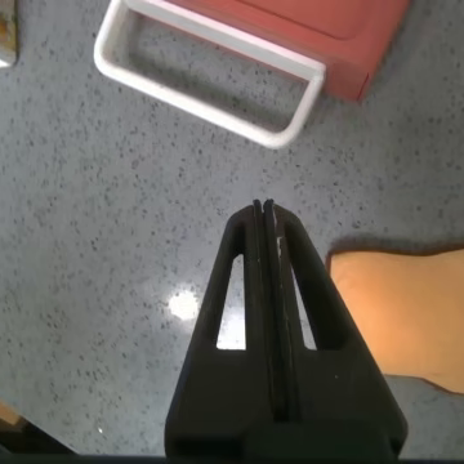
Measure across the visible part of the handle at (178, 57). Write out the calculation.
True size: about 15.1 cm
Opposite edges: (100, 25), (309, 111)
Size in pixels = sqrt((309 - 100)^2 + (111 - 25)^2) = 226 px
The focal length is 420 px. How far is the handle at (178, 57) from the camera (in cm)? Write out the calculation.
Depth = focal length * true size / size in pixels = 420 * 15.1 / 226 = 28.1 cm
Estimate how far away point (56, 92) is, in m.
0.334
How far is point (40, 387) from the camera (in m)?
0.355
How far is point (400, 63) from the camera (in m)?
0.283
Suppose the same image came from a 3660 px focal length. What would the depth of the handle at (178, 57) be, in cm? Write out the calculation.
Depth = focal length * true size / size in pixels = 3660 * 15.1 / 226 = 244.5 cm
